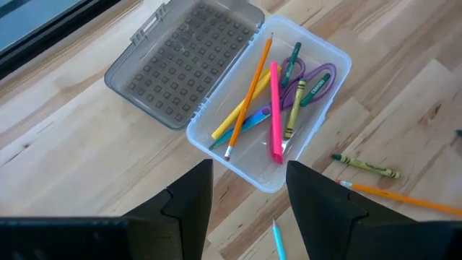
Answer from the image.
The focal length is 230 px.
1. From the camera's view, if a tape measure were pulled out from the light blue pencil at x=276, y=232 to reach the gripper, which way would it extend, right or left?
a: left
b: right
a
2. For 'the gripper does not have the light blue pencil at x=276, y=232 on its ___ side' to be inaccurate in the camera view, which word goes in the blank, left or right?
a: left
b: right
b
